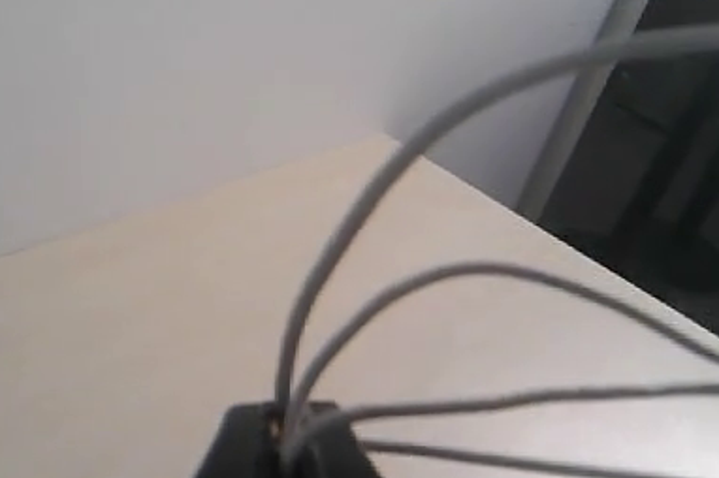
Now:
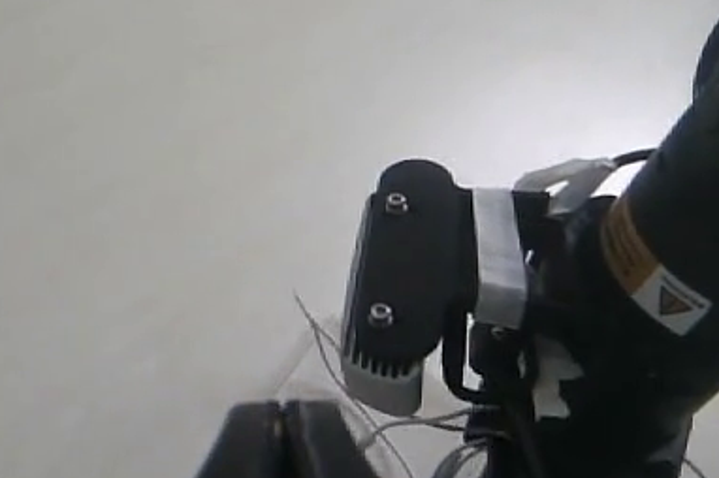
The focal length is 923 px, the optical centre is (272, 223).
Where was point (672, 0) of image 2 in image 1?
[682, 354]
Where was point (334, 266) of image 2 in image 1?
out of view
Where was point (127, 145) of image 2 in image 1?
out of view
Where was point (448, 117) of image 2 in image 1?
out of view
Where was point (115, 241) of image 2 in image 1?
out of view
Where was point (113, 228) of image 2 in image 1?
out of view
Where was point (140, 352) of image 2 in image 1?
out of view
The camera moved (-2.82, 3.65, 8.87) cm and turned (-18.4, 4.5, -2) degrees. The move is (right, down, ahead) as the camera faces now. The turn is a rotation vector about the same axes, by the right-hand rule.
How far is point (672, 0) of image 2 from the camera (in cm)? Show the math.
In image 1: (682, 354)
Lens distortion: small
Corrected for the turn = (682, 354) rotated by (18.4, -4.5, 2) degrees = (599, 68)
Parallax in x = 599 - 672 = -73 px
Pixels from centre = 599 - 272 = 327 px
Depth = (focal length * move right - pixels from centre * move ahead) / parallax = (923 * (-2.82) - 327 * 8.87) / (-73) = (-2602.86 - 2900.49) / (-73) = -5503.35 / (-73) = 75.4 cm
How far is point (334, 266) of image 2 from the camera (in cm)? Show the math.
In image 1: out of view, so can't triangulate
Depth ~ 46.6 cm
